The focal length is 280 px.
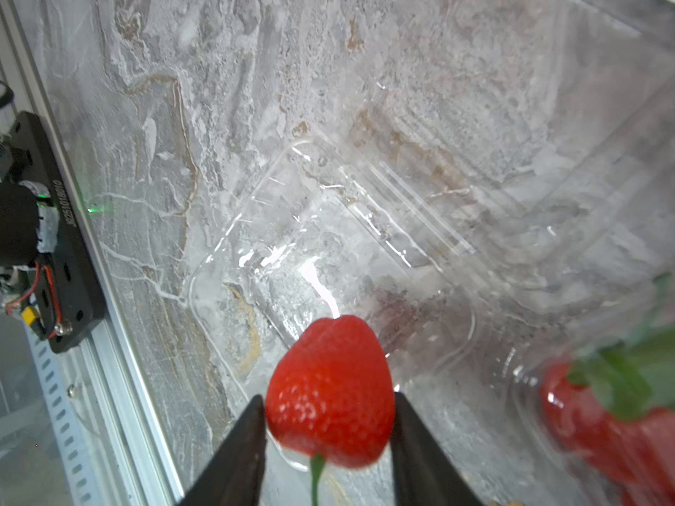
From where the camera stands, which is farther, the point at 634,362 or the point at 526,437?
the point at 526,437

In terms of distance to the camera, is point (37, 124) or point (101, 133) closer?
point (101, 133)

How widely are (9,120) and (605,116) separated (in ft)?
1.506

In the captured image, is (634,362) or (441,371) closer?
(634,362)

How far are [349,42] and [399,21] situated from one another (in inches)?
0.95

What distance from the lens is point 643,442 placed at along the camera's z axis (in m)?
0.073

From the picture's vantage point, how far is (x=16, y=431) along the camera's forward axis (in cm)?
26.3

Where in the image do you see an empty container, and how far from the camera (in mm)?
(313, 228), 145 mm

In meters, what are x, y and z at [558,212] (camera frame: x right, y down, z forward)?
(0.083, -0.014, 0.108)

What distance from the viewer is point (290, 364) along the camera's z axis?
0.079 m

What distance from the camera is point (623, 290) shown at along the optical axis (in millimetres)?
101

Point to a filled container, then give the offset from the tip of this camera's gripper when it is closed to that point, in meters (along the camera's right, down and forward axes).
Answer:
(642,420), offset (0.078, -0.011, -0.023)

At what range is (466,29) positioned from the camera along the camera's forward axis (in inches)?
4.65

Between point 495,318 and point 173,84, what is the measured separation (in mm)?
225

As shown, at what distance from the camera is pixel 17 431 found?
0.859 ft

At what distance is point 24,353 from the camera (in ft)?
0.841

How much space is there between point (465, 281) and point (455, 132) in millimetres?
59

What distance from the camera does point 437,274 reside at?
12.3 cm

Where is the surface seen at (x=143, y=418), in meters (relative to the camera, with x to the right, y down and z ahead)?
(-0.136, 0.108, 0.196)
